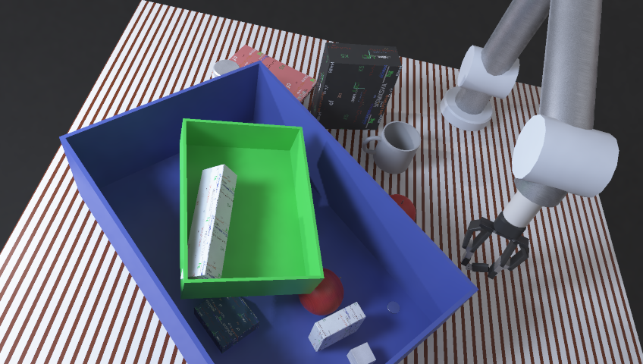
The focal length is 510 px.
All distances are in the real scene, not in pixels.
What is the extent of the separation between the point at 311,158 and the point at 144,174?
13.19 inches

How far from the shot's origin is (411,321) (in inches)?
36.52

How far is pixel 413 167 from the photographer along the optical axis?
1.153 meters

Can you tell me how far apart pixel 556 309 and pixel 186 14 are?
44.06 inches

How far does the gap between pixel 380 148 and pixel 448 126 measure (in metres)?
0.248

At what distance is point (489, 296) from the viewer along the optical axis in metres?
0.992

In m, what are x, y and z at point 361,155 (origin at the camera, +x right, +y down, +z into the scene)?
(0.090, -0.059, 1.145)

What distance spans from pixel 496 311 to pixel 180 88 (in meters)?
0.832

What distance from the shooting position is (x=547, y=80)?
2.526 ft

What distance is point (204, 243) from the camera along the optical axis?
759 mm

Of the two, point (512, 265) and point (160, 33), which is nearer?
point (512, 265)

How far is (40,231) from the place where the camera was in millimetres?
904

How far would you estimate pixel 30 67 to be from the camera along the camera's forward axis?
7.412 ft

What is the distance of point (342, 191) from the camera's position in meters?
0.980

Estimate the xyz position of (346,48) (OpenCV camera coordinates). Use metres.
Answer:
(0.052, -0.275, 1.043)

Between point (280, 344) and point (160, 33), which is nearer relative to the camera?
point (280, 344)

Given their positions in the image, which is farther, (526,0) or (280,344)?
(526,0)

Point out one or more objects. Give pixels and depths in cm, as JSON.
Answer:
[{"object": "plug", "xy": [478, 267], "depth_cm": 91.2}, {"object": "mug", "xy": [390, 155], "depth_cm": 108.5}, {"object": "box", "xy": [354, 85], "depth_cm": 106.9}]
